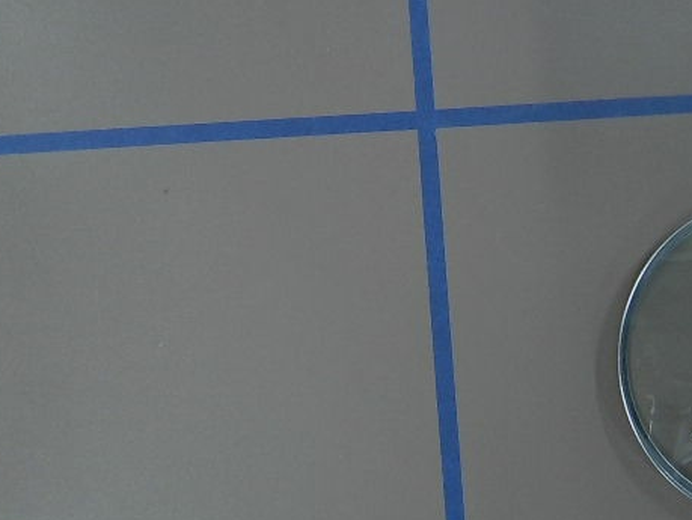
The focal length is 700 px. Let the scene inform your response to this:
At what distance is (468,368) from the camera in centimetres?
37.8

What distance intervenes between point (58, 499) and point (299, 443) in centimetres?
13.1

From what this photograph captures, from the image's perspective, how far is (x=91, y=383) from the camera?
0.377 meters

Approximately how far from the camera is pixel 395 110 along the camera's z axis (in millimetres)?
380

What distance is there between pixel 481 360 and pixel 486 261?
0.054 m

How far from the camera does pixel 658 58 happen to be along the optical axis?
0.380m

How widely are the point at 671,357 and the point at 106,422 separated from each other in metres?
0.306

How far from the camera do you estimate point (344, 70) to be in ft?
1.247

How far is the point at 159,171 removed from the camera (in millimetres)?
379

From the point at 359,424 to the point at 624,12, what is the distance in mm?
268

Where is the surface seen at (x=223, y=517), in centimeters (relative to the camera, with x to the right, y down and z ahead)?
(-6.5, 13.7, 37.6)

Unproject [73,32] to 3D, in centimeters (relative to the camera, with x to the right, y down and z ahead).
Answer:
(-14.7, -12.3, 38.0)

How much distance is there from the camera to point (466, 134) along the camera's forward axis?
1.246ft

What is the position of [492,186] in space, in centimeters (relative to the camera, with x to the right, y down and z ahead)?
(8.0, -4.0, 37.9)

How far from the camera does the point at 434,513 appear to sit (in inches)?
14.83

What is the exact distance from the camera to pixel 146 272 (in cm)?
37.8

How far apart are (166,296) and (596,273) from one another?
0.233m

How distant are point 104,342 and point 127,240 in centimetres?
5.6
